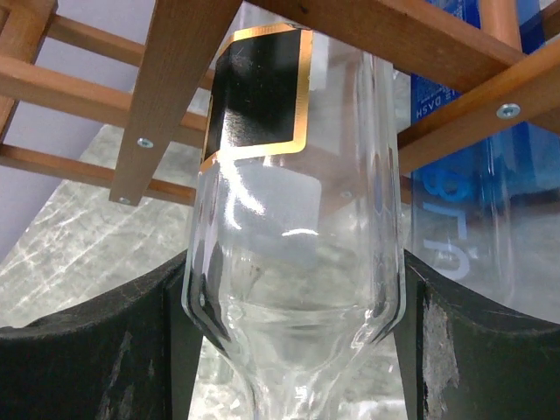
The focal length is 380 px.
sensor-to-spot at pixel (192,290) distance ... 4.5 inches.
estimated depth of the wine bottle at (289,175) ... 4.4 inches.
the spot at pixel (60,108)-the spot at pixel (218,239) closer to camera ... The spot at pixel (218,239).
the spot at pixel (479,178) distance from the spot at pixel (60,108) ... 7.8 inches.
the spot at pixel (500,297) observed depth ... 5.8 inches.
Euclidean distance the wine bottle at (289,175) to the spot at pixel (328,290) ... 1.4 inches.
